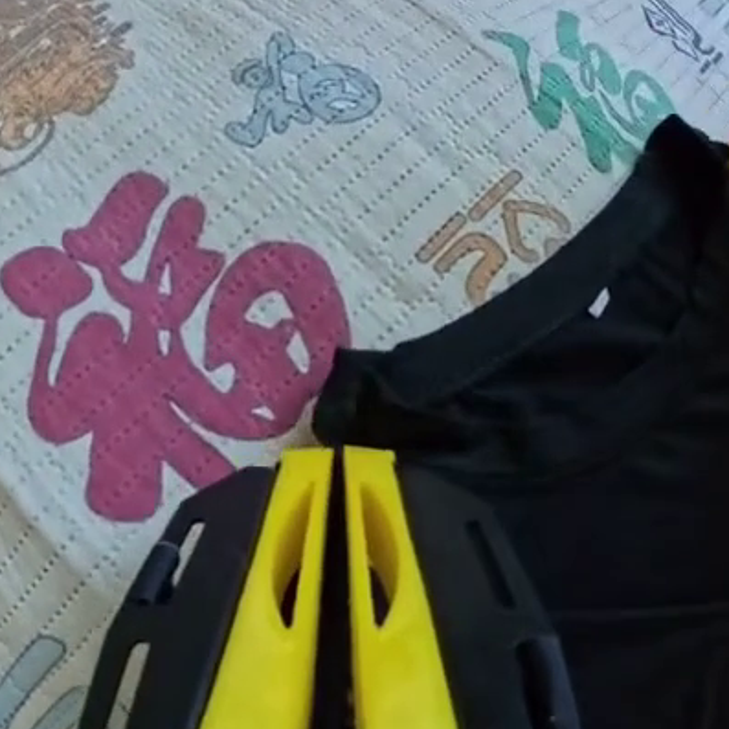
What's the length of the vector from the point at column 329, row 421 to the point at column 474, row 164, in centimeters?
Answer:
12.7cm
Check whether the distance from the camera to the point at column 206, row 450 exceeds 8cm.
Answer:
yes
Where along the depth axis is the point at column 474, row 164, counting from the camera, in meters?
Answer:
0.212m
